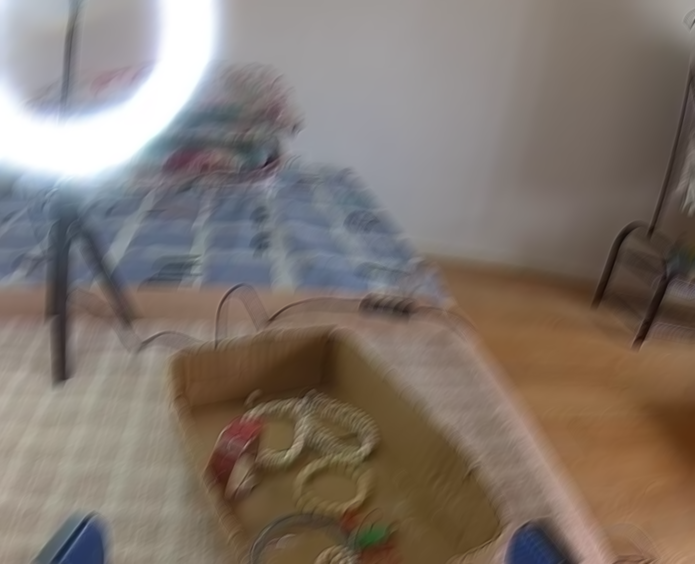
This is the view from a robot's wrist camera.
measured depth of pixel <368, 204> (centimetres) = 128.2
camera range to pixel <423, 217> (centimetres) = 185.4
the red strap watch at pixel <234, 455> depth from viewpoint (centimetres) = 30.8
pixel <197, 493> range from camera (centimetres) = 33.0
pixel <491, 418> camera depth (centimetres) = 46.4
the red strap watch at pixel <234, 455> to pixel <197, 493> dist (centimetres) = 5.9
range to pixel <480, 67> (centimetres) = 162.6
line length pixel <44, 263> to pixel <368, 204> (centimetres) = 82.3
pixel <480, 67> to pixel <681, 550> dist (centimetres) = 160.6
